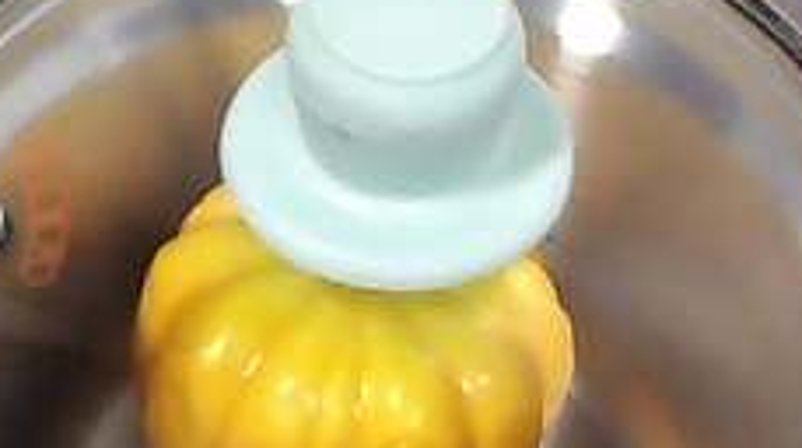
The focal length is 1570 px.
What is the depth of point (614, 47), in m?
0.270
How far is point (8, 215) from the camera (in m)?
0.255
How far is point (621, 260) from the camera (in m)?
0.284
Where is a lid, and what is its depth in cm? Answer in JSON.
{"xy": [726, 250], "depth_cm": 26.4}
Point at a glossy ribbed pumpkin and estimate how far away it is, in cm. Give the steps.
Location: (355, 425)
Edge pixels: (137, 348), (544, 436)
Size in the image = √((544 − 137)² + (436 − 348)²) = 416 px
True size ≈ 7.5 cm
Distance = focal length × true size / size in the image = 1570 × 7.5 / 416 = 28.3 cm
